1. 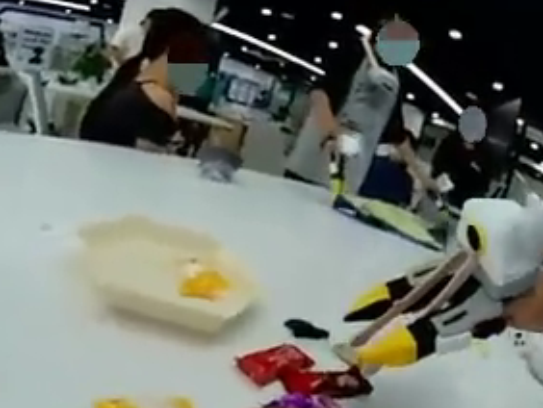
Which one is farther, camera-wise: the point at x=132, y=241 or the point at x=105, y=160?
The point at x=105, y=160.
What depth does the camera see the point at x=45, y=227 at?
44.5 cm.
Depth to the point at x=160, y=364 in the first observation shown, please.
29.9 cm.
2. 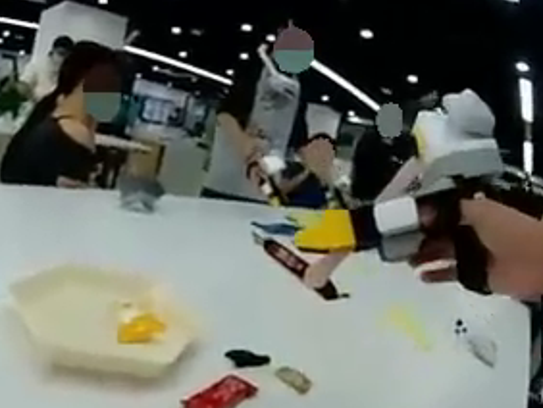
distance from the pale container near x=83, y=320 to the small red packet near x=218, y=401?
18.0 cm.
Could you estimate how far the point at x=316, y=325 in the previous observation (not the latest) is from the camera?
47.3 cm.
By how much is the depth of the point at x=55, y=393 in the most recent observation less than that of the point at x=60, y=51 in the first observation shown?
489.9 cm.
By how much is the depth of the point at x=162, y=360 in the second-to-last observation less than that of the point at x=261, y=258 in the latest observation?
58.0 cm.
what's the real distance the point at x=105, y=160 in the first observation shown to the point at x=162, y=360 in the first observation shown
66.6 cm.
